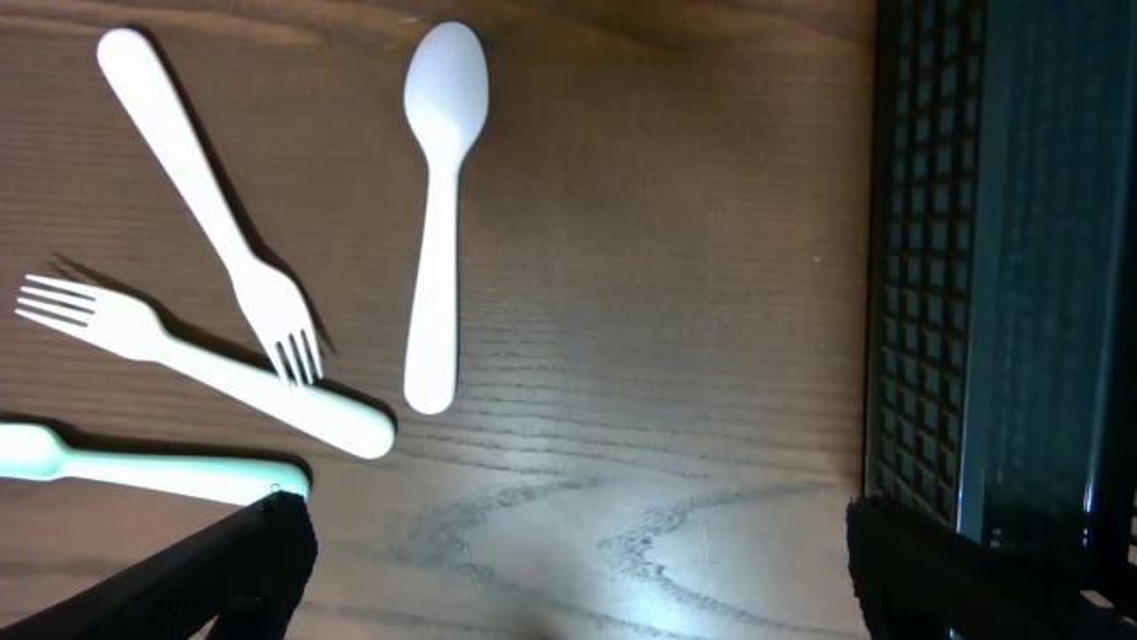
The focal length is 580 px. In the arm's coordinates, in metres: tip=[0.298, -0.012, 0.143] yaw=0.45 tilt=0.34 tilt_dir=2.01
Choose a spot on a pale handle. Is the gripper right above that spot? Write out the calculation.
Pale handle: at (432, 336)
Where the gripper would land: (568, 357)
Error right in the image: about -0.059 m
Error up in the image: about 0.009 m
Image right, in the arm's axes = (cos(yaw), sin(yaw)) = (cos(0.45), sin(0.45)) = (0.900, 0.435)
Image up, in the arm's axes = (-sin(yaw), cos(yaw)) = (-0.435, 0.900)
Move = error right * image right + error up * image up = -0.059 * (0.900, 0.435) + 0.009 * (-0.435, 0.900) = (-0.057, -0.018) m
Target = tip + move = (0.298, -0.012) + (-0.057, -0.018) = (0.241, -0.030) m
Distance to move = sqrt((-0.057)^2 + (-0.018)^2) = 0.060 m
Lined up (within 0.02 m)? 0.060 >= 0.02, so no
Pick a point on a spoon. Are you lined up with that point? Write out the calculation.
Spoon: at (235, 480)
Where the gripper would land: (568, 357)
Error right in the image: about -0.148 m
Error up in the image: about -0.057 m
Image right, in the arm's axes = (cos(yaw), sin(yaw)) = (cos(0.45), sin(0.45)) = (0.900, 0.435)
Image up, in the arm's axes = (-sin(yaw), cos(yaw)) = (-0.435, 0.900)
Move = error right * image right + error up * image up = -0.148 * (0.900, 0.435) + (-0.057) * (-0.435, 0.900) = (-0.108, -0.116) m
Target = tip + move = (0.298, -0.012) + (-0.108, -0.116) = (0.190, -0.128) m
Distance to move = sqrt((-0.108)^2 + (-0.116)^2) = 0.158 m
Lined up (within 0.02 m)? 0.158 >= 0.02, so no
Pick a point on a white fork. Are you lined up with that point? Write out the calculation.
White fork: at (112, 320)
Where the gripper would land: (568, 357)
Error right in the image: about -0.196 m
Error up in the image: about 0.013 m
Image right, in the arm's axes = (cos(yaw), sin(yaw)) = (cos(0.45), sin(0.45)) = (0.900, 0.435)
Image up, in the arm's axes = (-sin(yaw), cos(yaw)) = (-0.435, 0.900)
Move = error right * image right + error up * image up = -0.196 * (0.900, 0.435) + 0.013 * (-0.435, 0.900) = (-0.182, -0.074) m
Target = tip + move = (0.298, -0.012) + (-0.182, -0.074) = (0.116, -0.086) m
Distance to move = sqrt((-0.182)^2 + (-0.074)^2) = 0.196 m
Lined up (within 0.02 m)? 0.196 >= 0.02, so no
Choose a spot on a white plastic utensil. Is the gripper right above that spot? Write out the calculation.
White plastic utensil: at (448, 77)
Where the gripper would land: (568, 357)
Error right in the image: about -0.050 m
Error up in the image: about 0.113 m
Image right, in the arm's axes = (cos(yaw), sin(yaw)) = (cos(0.45), sin(0.45)) = (0.900, 0.435)
Image up, in the arm's axes = (-sin(yaw), cos(yaw)) = (-0.435, 0.900)
Move = error right * image right + error up * image up = -0.050 * (0.900, 0.435) + 0.113 * (-0.435, 0.900) = (-0.094, 0.080) m
Target = tip + move = (0.298, -0.012) + (-0.094, 0.080) = (0.204, 0.068) m
Distance to move = sqrt((-0.094)^2 + 0.080^2) = 0.123 m
Lined up (within 0.02 m)? 0.123 >= 0.02, so no
